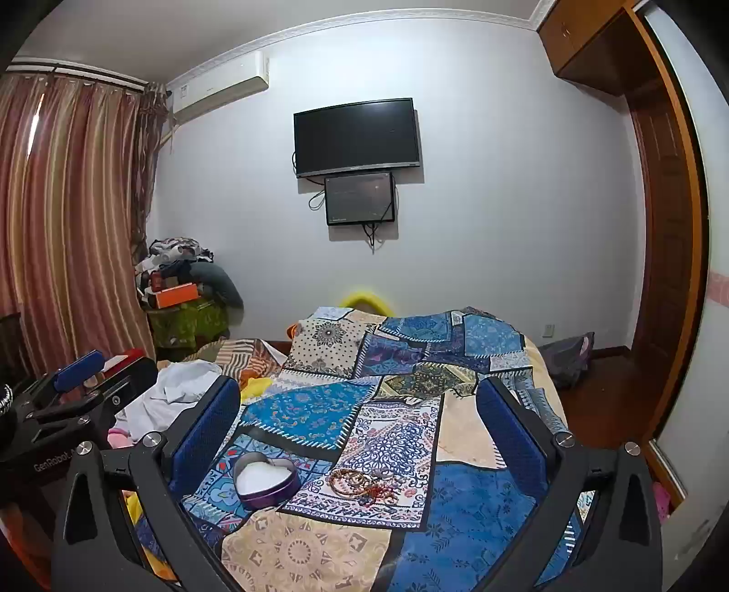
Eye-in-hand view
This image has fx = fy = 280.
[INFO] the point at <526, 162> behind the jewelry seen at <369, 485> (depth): 101 cm
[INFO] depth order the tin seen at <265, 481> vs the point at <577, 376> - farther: The point at <577, 376>
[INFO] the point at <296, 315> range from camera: 187 cm
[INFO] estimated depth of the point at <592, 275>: 139 cm
